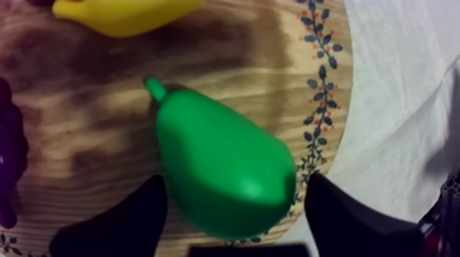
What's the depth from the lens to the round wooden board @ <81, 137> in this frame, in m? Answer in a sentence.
In camera coordinates, the round wooden board @ <81, 137> has a depth of 0.145 m.
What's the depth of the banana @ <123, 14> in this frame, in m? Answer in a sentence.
In camera coordinates, the banana @ <123, 14> has a depth of 0.108 m.
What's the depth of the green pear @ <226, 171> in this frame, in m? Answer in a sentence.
In camera coordinates, the green pear @ <226, 171> has a depth of 0.111 m.
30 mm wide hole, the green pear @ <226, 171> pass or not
no
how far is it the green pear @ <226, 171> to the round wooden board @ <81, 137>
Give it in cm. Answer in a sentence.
The straight-line distance between the green pear @ <226, 171> and the round wooden board @ <81, 137> is 9.7 cm.
